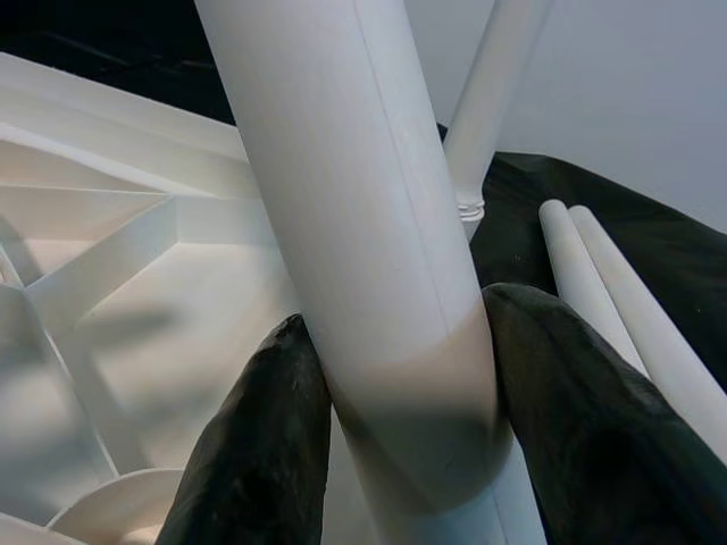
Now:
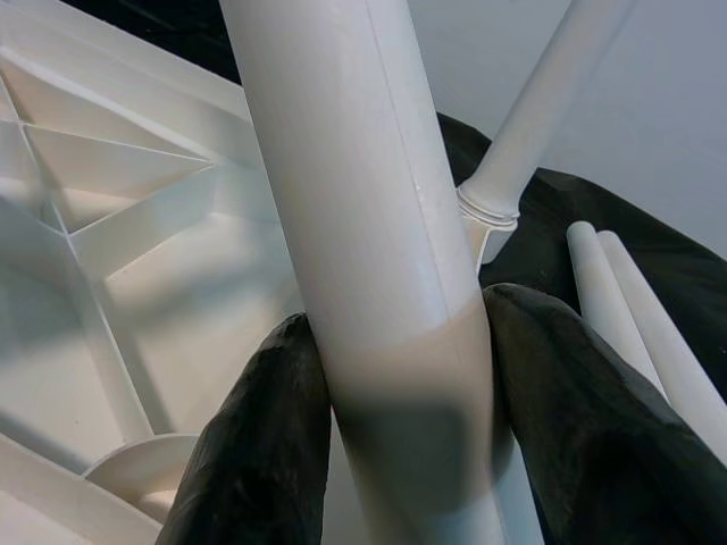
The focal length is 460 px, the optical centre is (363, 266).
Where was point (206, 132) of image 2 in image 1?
[163, 164]
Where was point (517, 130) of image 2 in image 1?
[467, 119]
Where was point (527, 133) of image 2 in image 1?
[478, 121]
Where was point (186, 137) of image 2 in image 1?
[145, 172]
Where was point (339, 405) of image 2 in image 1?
on the gripper
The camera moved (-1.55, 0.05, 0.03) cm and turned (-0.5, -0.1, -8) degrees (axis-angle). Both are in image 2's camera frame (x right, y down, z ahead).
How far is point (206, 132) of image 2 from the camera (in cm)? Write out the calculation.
Same point in image 1: (163, 164)
Lens distortion: small
Corrected for the turn = (163, 164) rotated by (0.5, 0.1, 8) degrees = (180, 133)
Parallax in x = 180 - 206 = -26 px
Pixels from centre = 180 - 363 = -183 px
Depth = (focal length · move right - pixels from centre · move ahead) / parallax = (460 · (-1.55) - (-183) · 0.03) / (-26) = (-713 - (-5.49)) / (-26) = -707.51 / (-26) = 27.2 cm
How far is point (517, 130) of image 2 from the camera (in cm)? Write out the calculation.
Same point in image 1: (467, 119)
Lens distortion: small
Corrected for the turn = (467, 119) rotated by (0.5, 0.1, 8) degrees = (488, 131)
Parallax in x = 488 - 517 = -29 px
Pixels from centre = 488 - 363 = 125 px
Depth = (focal length · move right - pixels from centre · move ahead) / parallax = (460 · (-1.55) - 125 · 0.03) / (-29) = (-713 - 3.75) / (-29) = -716.75 / (-29) = 24.7 cm
